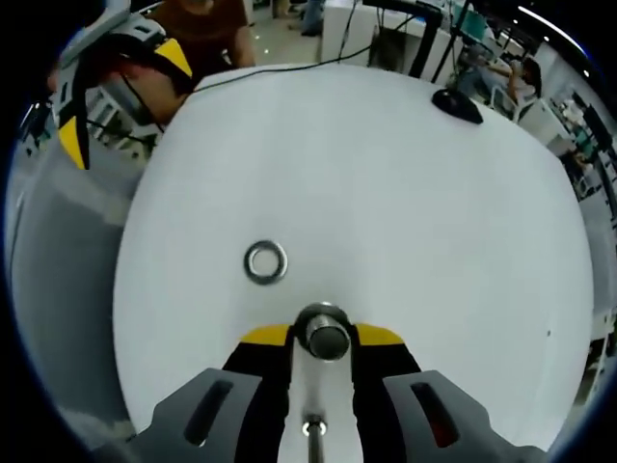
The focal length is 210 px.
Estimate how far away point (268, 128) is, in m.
0.209
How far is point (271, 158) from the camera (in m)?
0.193
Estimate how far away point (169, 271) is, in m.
0.153
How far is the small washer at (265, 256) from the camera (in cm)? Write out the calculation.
Physical span ≈ 3.6 cm
Edge pixels: (265, 240), (265, 285)
Span in pixels = 285 - 240 = 45 px
Depth = focal length × physical span / span in pixels = 210 × 3.6 / 45 = 16.8 cm
